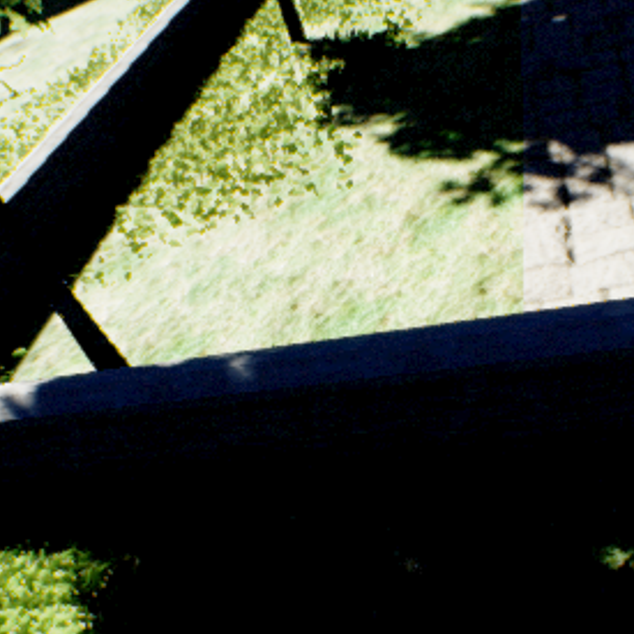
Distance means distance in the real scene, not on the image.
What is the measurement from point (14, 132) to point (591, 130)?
9.46 m

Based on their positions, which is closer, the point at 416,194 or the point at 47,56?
the point at 416,194

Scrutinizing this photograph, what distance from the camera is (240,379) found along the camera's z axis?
409 centimetres

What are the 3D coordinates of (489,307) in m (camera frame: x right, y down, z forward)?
(1.21, -0.06, 5.10)

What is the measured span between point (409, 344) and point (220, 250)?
3674 millimetres

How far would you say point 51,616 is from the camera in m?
4.28

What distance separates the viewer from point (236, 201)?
25.1ft

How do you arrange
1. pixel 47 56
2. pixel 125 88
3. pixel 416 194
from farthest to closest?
pixel 47 56 > pixel 125 88 > pixel 416 194

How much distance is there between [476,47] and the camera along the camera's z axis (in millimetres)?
8766

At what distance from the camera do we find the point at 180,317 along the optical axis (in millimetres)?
6407

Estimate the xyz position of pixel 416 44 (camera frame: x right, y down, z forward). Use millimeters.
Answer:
(1273, -3384, 9482)

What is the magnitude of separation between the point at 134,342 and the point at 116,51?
9.78 meters

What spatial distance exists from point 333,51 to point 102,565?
788 centimetres

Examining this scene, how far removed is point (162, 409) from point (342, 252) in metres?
2.56

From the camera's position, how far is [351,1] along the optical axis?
1169 cm

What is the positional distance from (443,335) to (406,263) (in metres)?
2.19

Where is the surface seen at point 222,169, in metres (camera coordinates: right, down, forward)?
(-1.03, -1.63, 8.46)

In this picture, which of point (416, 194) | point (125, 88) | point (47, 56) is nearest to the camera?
point (416, 194)

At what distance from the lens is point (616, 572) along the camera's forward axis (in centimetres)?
326

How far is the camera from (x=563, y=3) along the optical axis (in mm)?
8867

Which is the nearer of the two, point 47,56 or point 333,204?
point 333,204

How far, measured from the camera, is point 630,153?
596 cm
